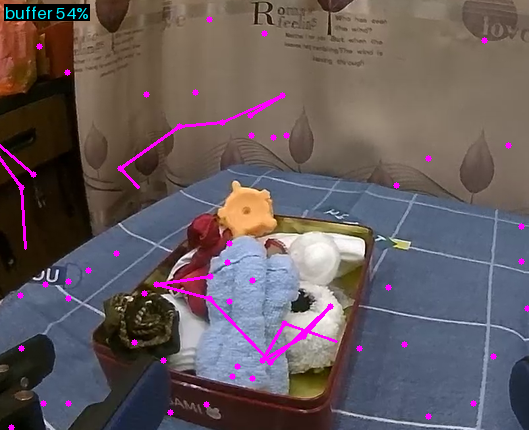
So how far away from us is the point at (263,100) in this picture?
66.7 cm.
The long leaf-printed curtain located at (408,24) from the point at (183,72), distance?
38.1 cm.
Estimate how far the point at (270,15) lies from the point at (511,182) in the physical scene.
45.2 cm.
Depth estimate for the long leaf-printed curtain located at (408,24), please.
49.6 cm.
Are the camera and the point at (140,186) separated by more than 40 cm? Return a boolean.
True
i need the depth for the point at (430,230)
47.8 cm.
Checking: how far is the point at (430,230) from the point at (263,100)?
35.4 cm.
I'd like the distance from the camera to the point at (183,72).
67.3 cm.
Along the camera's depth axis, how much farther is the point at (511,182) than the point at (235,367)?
26.4 cm.
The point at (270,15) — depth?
59.7 cm.
